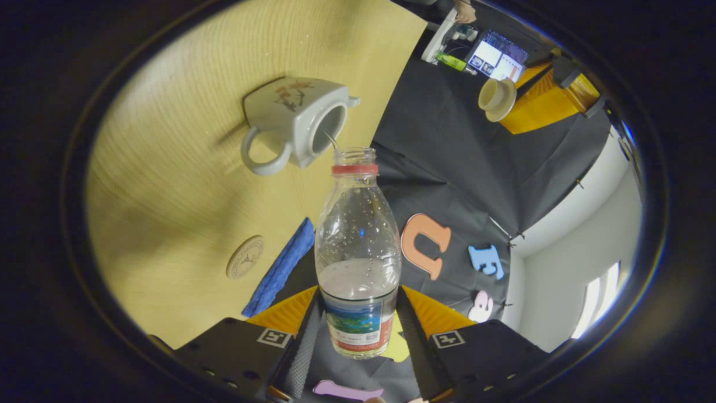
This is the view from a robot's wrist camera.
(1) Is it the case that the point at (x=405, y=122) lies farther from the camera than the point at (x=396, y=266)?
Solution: yes
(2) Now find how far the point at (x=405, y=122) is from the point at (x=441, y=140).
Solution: 22.7 cm
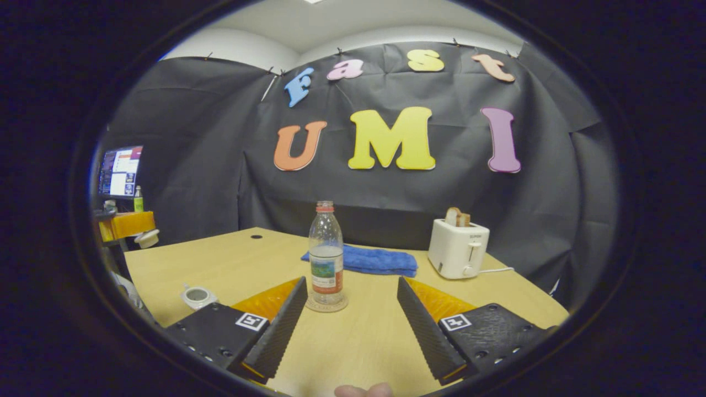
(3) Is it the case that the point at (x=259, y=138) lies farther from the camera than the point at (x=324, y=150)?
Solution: yes
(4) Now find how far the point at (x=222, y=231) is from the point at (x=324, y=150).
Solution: 90.5 cm
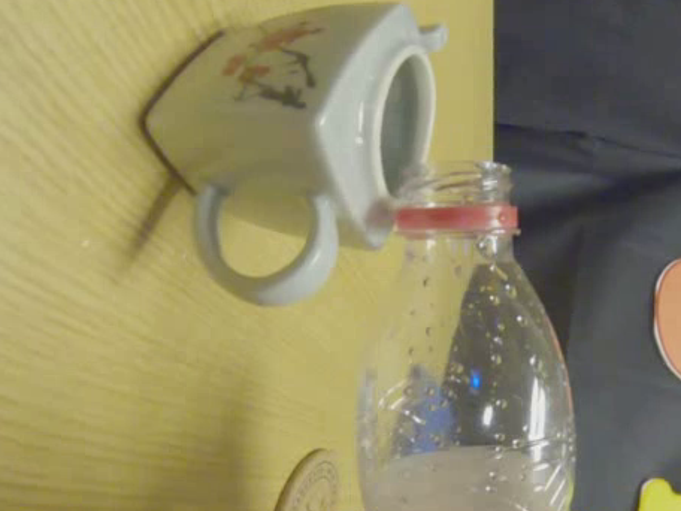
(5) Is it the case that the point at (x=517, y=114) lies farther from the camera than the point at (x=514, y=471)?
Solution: yes
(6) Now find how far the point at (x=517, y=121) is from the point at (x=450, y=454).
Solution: 111.1 cm
